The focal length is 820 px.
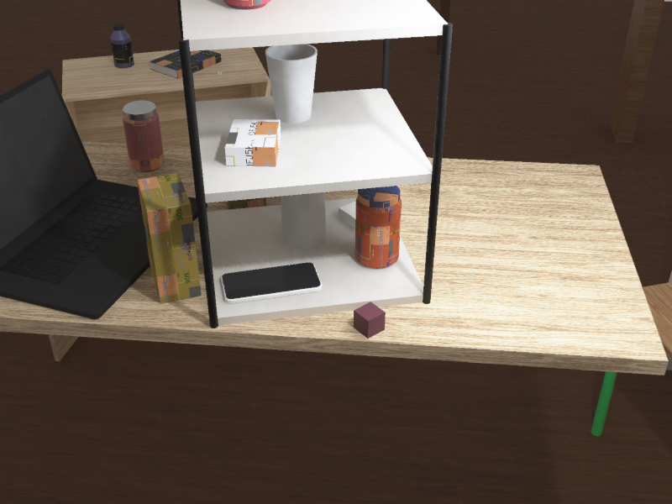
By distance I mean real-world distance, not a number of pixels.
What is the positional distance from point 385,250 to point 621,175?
2.435 m

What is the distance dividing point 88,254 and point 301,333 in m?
0.395

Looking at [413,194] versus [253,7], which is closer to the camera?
[253,7]

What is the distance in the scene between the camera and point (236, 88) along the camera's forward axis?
2726 mm

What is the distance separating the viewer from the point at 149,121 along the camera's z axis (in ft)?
5.000

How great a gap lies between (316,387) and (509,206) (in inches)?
41.96

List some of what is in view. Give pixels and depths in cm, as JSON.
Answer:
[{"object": "mug", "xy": [303, 220], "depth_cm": 130.2}, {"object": "box", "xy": [253, 143], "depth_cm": 112.4}]

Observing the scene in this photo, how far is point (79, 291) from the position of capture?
48.85 inches

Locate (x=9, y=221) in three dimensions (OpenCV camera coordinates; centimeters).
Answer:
(-53.4, -5.0, 133.9)

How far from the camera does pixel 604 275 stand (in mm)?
1294

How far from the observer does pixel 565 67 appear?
173.96 inches

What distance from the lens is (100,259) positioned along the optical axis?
4.298 feet

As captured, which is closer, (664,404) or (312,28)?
(312,28)

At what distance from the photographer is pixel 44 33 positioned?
488.4 centimetres

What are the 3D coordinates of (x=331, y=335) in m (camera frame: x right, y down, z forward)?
(-0.007, 0.120, 1.172)

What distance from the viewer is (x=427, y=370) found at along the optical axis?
2413mm

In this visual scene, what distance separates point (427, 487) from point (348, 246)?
3.140ft

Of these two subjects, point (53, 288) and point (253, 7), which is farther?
point (53, 288)
